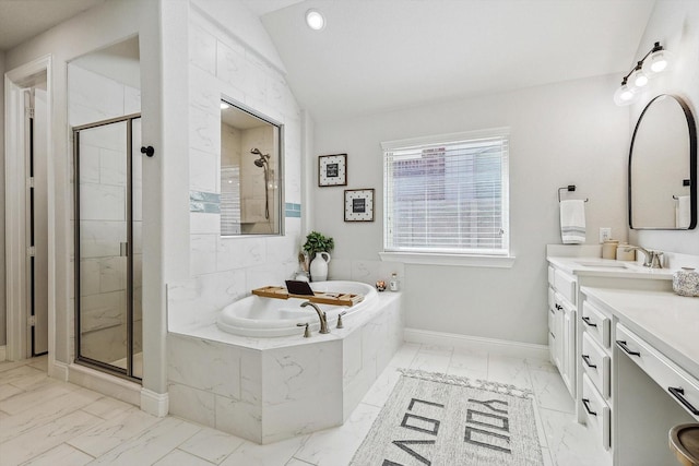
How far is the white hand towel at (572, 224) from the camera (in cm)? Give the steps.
Opposite edges: (572, 199), (573, 244)
True size: about 35.9 cm
Apparent size = sqrt((573 - 572)^2 + (244 - 199)^2) = 45 px
Focal length: about 320 px
Distance = focal length * true size / apparent size = 320 * 35.9 / 45 = 255.3 cm
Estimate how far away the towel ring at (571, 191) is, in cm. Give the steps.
Opposite edges: (557, 197), (589, 198)
True size: about 26.1 cm
Apparent size = sqrt((589 - 557)^2 + (198 - 197)^2) = 32 px
Distance = focal length * true size / apparent size = 320 * 26.1 / 32 = 261.0 cm
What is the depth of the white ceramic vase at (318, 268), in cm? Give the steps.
Opposite edges: (321, 251), (317, 281)
True size: about 32.2 cm
Apparent size = sqrt((321 - 317)^2 + (281 - 251)^2) = 30 px
Distance = focal length * true size / apparent size = 320 * 32.2 / 30 = 343.5 cm
